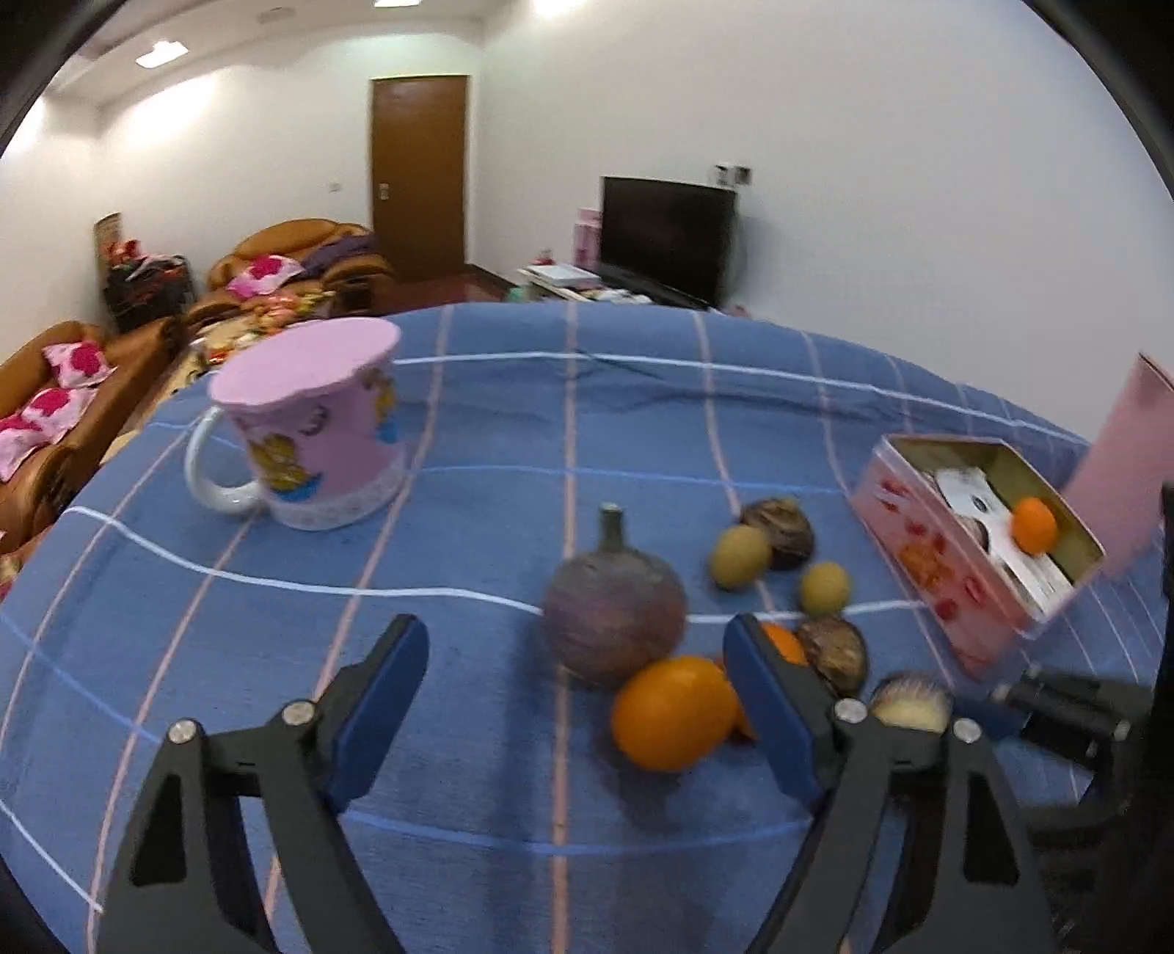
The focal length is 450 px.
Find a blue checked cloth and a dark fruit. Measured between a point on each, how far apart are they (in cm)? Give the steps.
Blue checked cloth: pixel (503, 829), depth ≈ 10.7 cm
Dark fruit: pixel (613, 604), depth ≈ 13.2 cm
Gap across the image ≈ 7.4 cm
Depth gap = 13.2 − 10.7 = 2.5 cm
Total distance = √(gap across the image² + depth gap²) = √(7.4² + 2.5²) = 7.8 cm
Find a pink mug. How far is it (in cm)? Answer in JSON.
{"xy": [307, 398], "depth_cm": 15.8}
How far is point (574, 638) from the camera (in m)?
0.133
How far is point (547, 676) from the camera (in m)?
0.152
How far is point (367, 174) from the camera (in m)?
2.772
